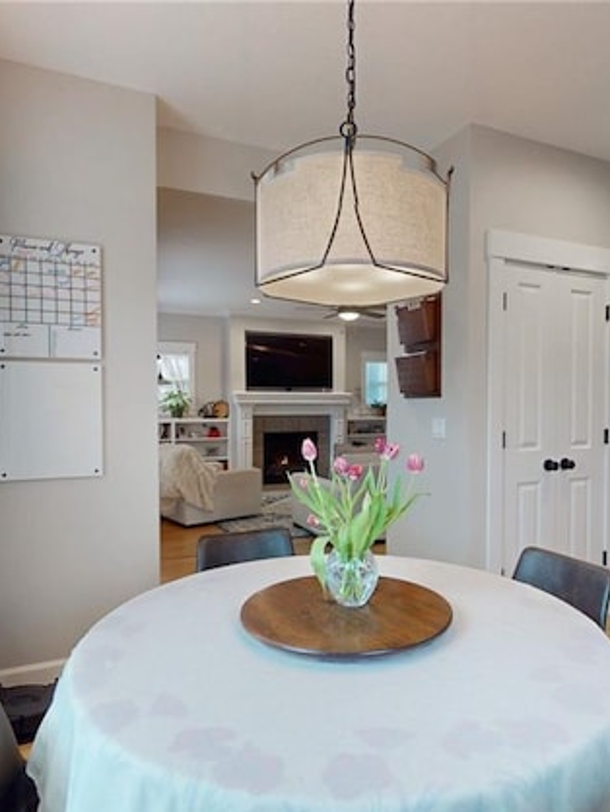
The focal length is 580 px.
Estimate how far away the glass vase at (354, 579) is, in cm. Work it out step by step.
Endpoints: (354, 556), (354, 608)
Actual span: about 12.4 cm
Span in pixels = 608 - 556 = 52 px
Depth = focal length * actual span / span in pixels = 580 * 12.4 / 52 = 138.3 cm
